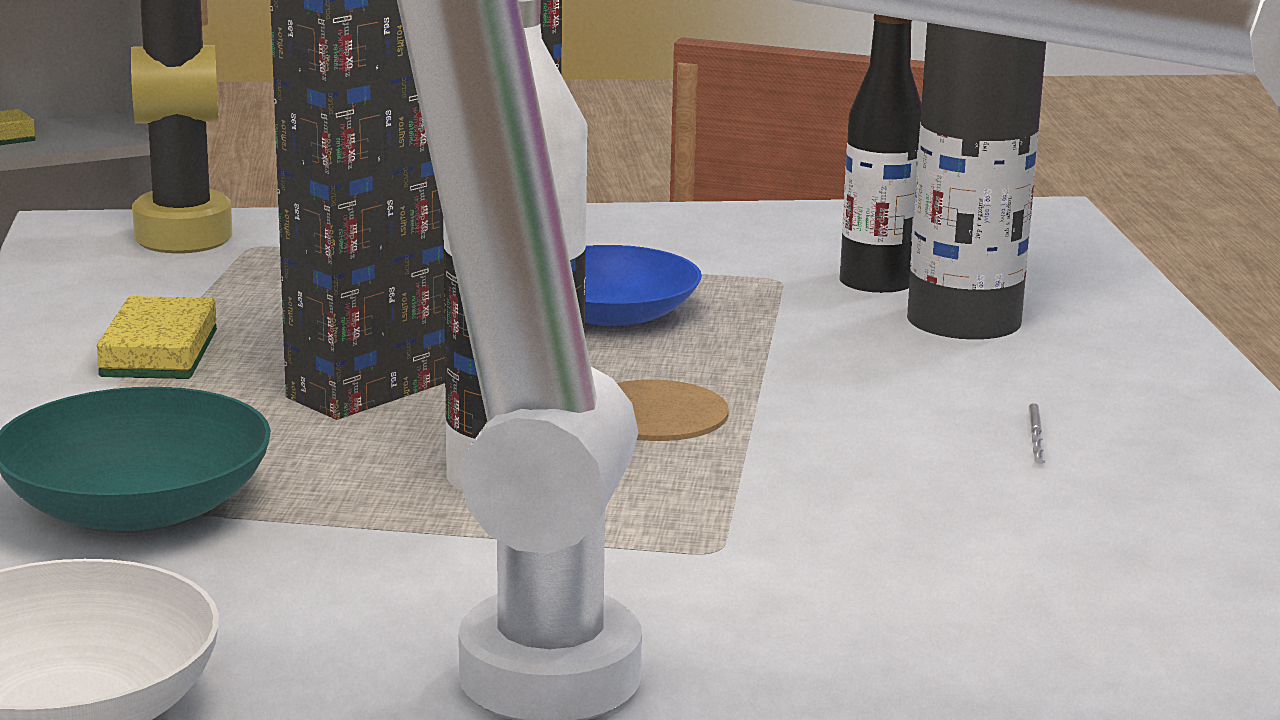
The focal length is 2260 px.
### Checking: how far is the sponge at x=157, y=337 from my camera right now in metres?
~1.60 m.

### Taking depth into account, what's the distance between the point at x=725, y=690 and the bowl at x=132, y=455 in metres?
~0.46 m.

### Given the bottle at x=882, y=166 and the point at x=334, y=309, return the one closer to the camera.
The point at x=334, y=309.

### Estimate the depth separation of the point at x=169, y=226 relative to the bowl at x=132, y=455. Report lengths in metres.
~0.39 m.

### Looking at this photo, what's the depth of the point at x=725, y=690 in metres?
~1.20 m.

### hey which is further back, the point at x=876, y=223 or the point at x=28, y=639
The point at x=876, y=223.

